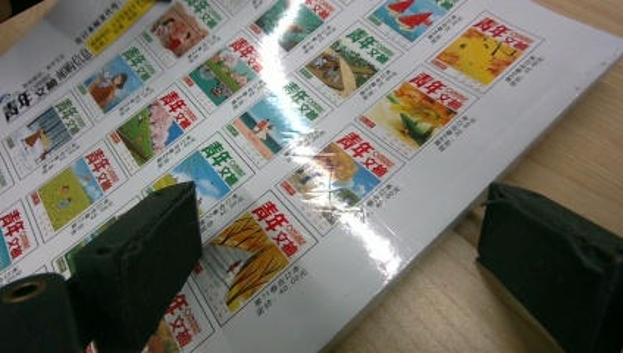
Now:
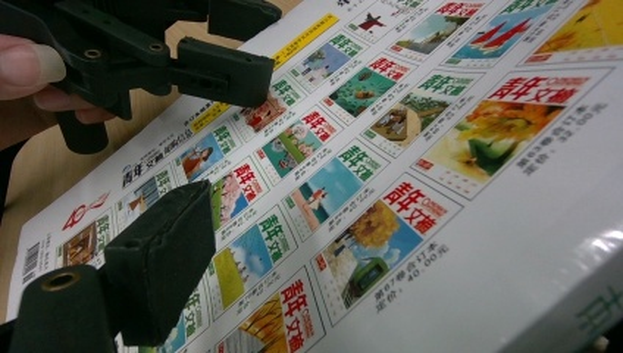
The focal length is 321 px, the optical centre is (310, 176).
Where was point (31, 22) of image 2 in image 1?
out of view
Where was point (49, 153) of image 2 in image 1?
out of view
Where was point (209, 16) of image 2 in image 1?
out of view
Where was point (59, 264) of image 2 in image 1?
out of view
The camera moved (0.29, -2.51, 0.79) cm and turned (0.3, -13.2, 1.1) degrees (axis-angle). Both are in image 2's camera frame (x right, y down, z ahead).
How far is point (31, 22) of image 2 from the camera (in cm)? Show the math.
Same point in image 1: out of view, so can't triangulate
Depth by eye ≈ 12.0 cm
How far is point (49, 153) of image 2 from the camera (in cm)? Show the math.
Same point in image 1: out of view, so can't triangulate
Depth by eye ≈ 26.3 cm
